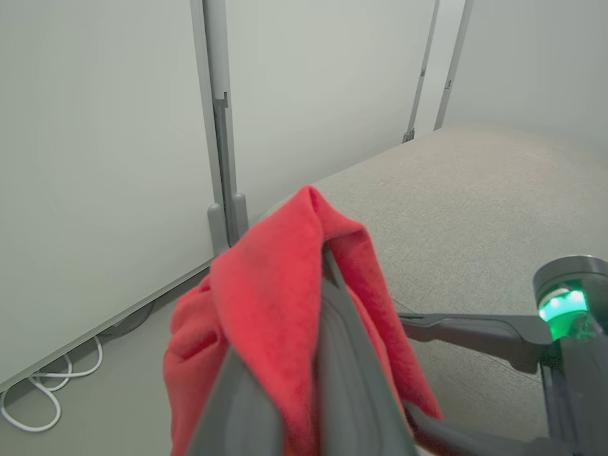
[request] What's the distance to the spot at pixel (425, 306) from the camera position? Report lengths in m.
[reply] 0.381 metres.
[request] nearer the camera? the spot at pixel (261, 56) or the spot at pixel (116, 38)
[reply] The spot at pixel (116, 38).
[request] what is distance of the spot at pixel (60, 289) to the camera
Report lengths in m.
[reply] 0.565 metres.
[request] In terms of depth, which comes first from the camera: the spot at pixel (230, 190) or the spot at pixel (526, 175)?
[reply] The spot at pixel (526, 175).
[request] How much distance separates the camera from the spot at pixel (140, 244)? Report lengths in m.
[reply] 0.657 metres.
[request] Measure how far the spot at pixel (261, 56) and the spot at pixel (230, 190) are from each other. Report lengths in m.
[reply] 0.327 metres.
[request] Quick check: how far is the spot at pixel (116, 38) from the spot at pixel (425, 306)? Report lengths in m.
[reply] 0.610 metres.
